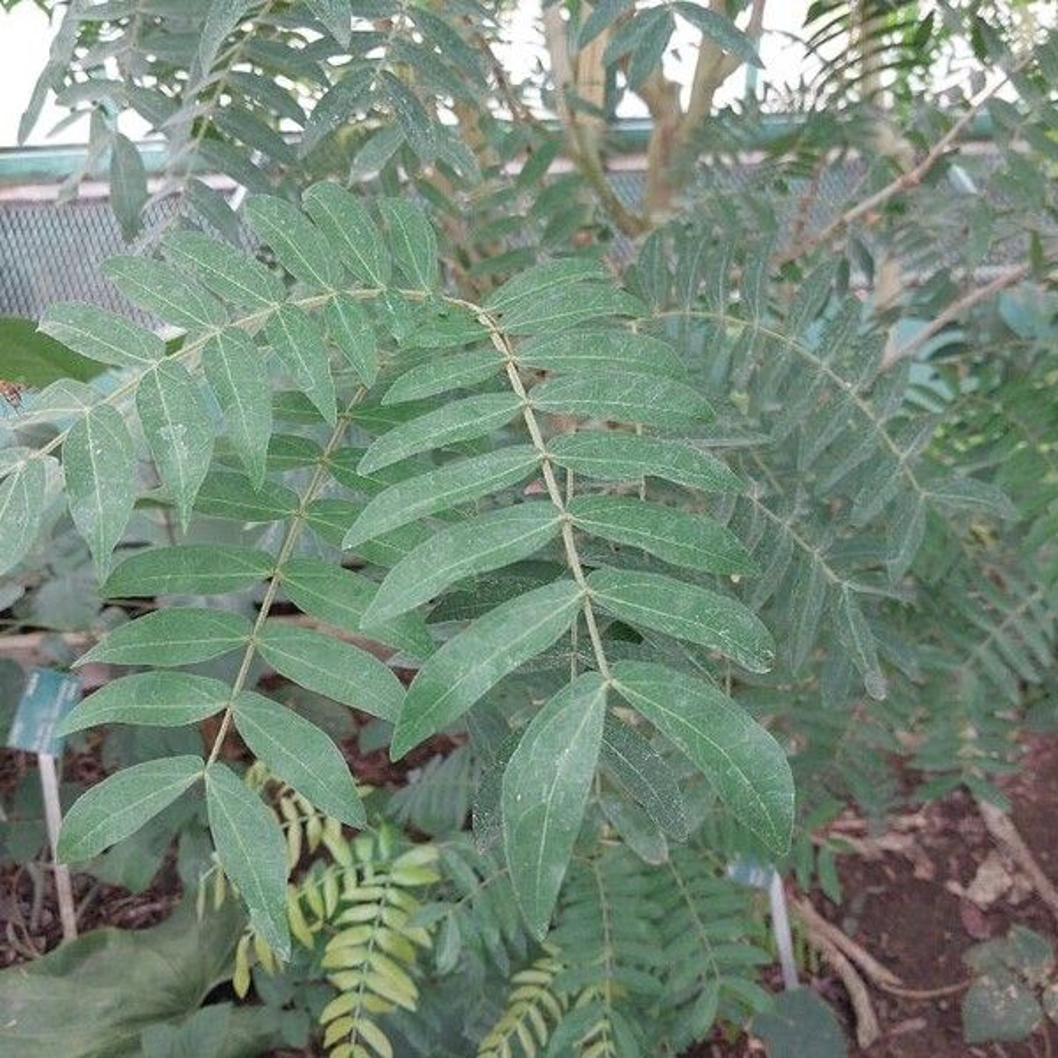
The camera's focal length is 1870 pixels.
Give me the depth of the plant label tag at (776, 908).
[a] 3.87 m [b] 1.93 m [c] 0.96 m [d] 0.48 m
-> [c]
